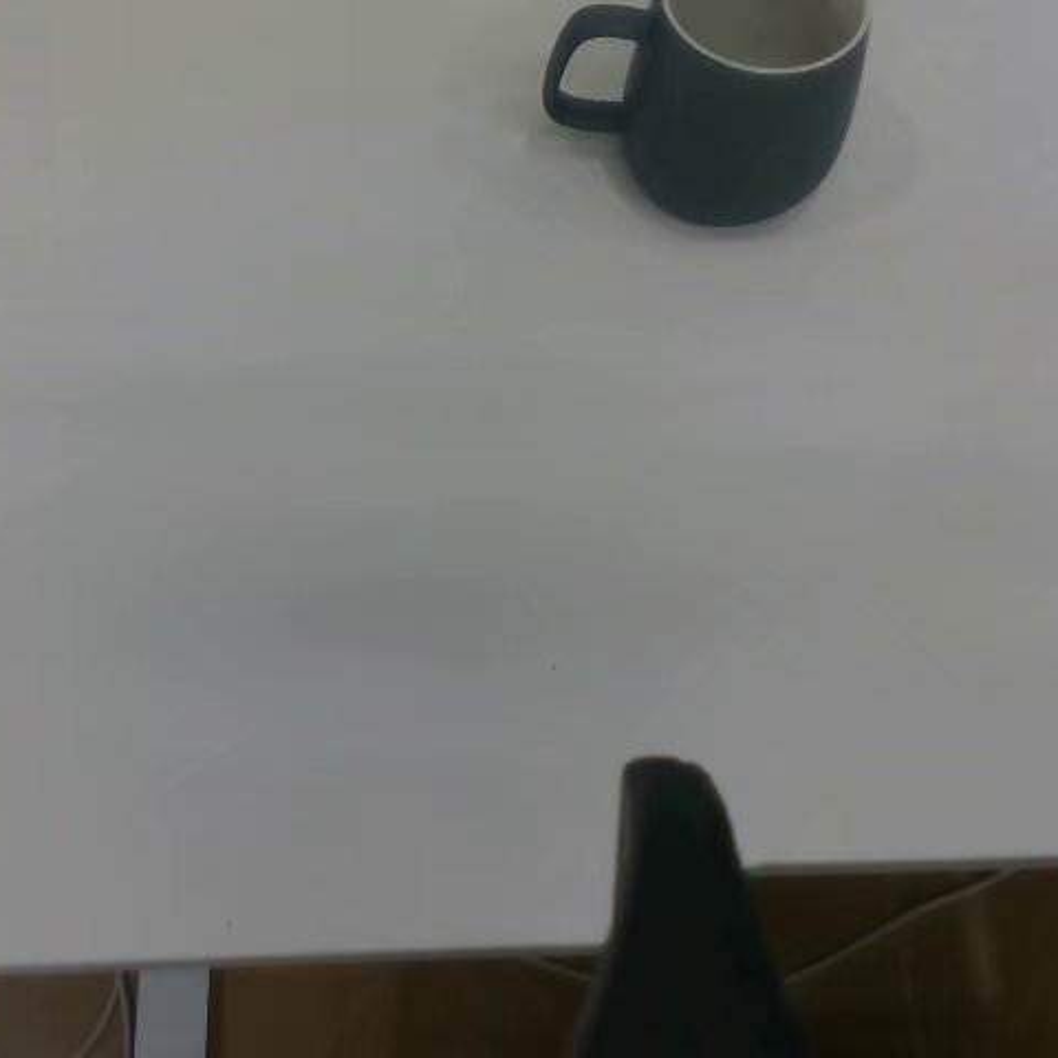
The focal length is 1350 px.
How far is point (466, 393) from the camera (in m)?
0.55
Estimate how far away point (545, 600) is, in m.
0.51
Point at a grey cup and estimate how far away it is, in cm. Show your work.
Location: (730, 100)
Endpoints: (547, 114), (851, 114)
Apparent span = 851 - 547 = 304 px
Actual span ≈ 12.4 cm
Depth = focal length × actual span / apparent span = 1350 × 12.4 / 304 = 55.1 cm
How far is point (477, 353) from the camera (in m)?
0.56
